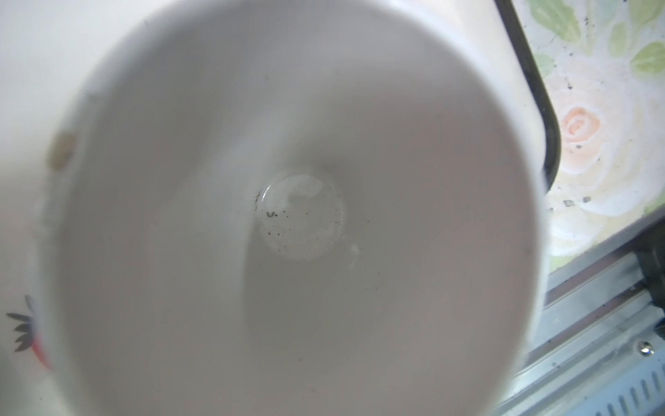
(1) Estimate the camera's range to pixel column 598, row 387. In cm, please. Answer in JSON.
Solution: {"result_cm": 17.0}
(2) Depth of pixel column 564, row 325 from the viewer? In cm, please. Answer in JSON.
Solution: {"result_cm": 16.9}
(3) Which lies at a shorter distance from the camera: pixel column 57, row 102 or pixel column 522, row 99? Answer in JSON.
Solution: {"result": "pixel column 57, row 102"}
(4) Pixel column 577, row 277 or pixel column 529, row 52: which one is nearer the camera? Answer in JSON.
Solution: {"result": "pixel column 529, row 52"}
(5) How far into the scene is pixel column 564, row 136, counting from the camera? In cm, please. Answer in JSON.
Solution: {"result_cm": 16.6}
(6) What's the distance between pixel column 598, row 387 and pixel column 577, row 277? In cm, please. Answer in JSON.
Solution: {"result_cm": 7.5}
